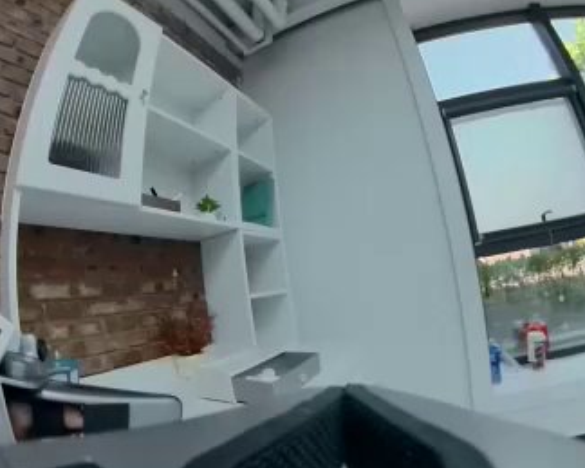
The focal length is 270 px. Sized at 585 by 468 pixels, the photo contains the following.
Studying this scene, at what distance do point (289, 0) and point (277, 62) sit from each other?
464mm

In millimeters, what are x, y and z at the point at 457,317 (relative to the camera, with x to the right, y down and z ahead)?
(700, 361, 998)

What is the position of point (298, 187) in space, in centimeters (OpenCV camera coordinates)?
(2.9, -24.3, 140.5)

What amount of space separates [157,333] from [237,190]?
615 mm

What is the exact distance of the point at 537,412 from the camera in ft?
2.46

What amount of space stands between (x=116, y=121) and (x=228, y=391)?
28.80 inches

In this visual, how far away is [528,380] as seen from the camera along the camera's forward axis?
85.6cm

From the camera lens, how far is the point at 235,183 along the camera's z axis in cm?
106.5

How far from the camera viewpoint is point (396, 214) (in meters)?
1.17

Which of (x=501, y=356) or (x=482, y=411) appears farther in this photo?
(x=501, y=356)

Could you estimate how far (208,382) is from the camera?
645mm

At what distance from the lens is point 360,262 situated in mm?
1214

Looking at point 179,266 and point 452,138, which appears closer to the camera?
point 179,266

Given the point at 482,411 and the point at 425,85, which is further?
the point at 425,85

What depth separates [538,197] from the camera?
108.5 centimetres

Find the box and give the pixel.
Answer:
(277, 371)

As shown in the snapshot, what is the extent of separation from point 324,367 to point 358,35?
5.710 feet

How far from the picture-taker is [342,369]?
0.80 metres
